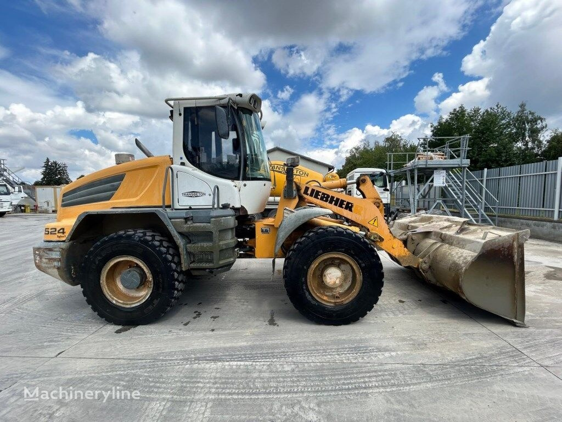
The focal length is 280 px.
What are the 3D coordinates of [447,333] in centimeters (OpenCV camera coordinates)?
(175, 129, 293)

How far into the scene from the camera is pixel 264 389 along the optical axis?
7.11 feet

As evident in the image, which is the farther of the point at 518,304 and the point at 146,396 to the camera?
the point at 518,304

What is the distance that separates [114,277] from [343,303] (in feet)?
8.82

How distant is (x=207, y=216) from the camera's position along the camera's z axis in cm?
318

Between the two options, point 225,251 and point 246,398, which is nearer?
point 246,398

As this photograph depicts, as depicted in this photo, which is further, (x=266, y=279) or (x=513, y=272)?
(x=266, y=279)

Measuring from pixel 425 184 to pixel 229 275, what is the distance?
32.3 ft

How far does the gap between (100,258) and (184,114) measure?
195cm

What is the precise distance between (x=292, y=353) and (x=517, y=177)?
1166 cm

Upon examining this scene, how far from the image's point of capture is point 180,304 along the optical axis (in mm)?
3822

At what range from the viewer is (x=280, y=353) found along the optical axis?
8.58 feet

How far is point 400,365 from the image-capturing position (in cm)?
242

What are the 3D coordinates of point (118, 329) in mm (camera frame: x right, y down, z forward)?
(-1830, 1335, 3139)

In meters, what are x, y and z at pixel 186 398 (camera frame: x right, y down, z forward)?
(-0.71, 1.40, 2.08)

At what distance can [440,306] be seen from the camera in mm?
3621

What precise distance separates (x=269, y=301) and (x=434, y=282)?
2.24 meters

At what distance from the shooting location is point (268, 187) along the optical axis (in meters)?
4.04

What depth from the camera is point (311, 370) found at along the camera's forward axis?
2.37m

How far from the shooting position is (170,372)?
2363 millimetres

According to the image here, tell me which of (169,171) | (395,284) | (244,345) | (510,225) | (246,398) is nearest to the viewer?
(246,398)

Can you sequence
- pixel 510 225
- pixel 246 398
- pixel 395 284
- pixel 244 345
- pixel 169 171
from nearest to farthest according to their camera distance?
pixel 246 398
pixel 244 345
pixel 169 171
pixel 395 284
pixel 510 225

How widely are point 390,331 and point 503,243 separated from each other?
1.56 m
